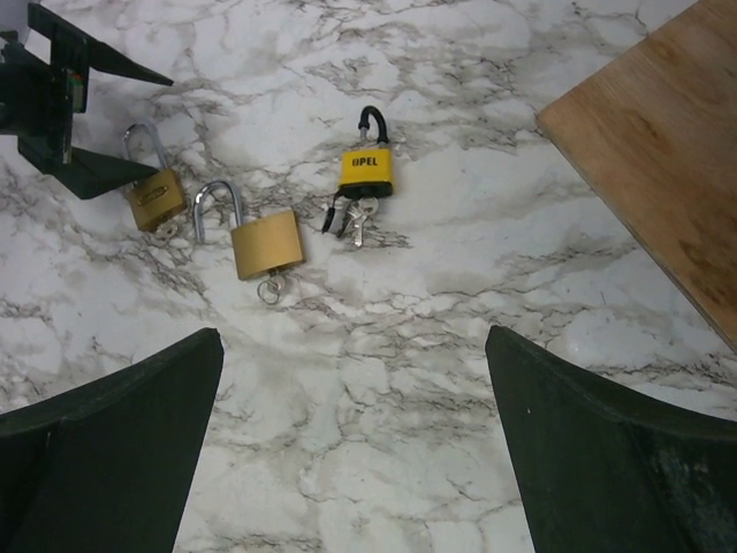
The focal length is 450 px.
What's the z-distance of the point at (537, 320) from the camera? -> The z-distance from the camera to the point at (537, 320) is 362 millimeters.
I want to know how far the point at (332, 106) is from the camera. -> The scene depth at the point at (332, 106) is 444 millimeters.
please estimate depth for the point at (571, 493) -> The estimated depth of the point at (571, 493) from the camera is 89 millimeters.
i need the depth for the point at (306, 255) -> Seen from the camera, the point at (306, 255) lies at a depth of 422 millimeters.
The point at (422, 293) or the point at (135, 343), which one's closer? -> Of the point at (422, 293) and the point at (135, 343), the one nearer the lens is the point at (422, 293).
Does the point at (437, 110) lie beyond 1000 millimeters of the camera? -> No.
